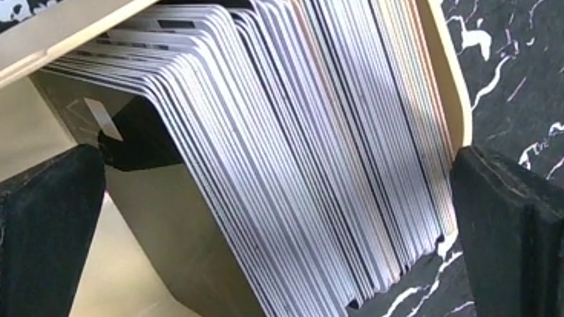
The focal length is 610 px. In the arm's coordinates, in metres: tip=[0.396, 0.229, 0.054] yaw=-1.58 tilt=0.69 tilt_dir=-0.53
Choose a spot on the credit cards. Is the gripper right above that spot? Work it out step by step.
Credit cards: at (296, 158)
Going straight down, the gripper lands at: (277, 154)
Gap right in the image ≈ -0.004 m
Gap up in the image ≈ 0.008 m
Image right, in the arm's axes = (cos(yaw), sin(yaw)) = (cos(-1.58), sin(-1.58)) = (-0.009, -1.000)
Image up, in the arm's axes = (-sin(yaw), cos(yaw)) = (1.000, -0.009)
Move = gap right · image right + gap up · image up = -0.004 · (-0.009, -1.000) + 0.008 · (1.000, -0.009) = (0.008, 0.004) m
Target = tip + move = (0.396, 0.229) + (0.008, 0.004) = (0.404, 0.233) m
Distance to move = √(0.008² + 0.004²) = 0.009 m
Lined up (within 0.02 m)? 0.009 < 0.02, so yes
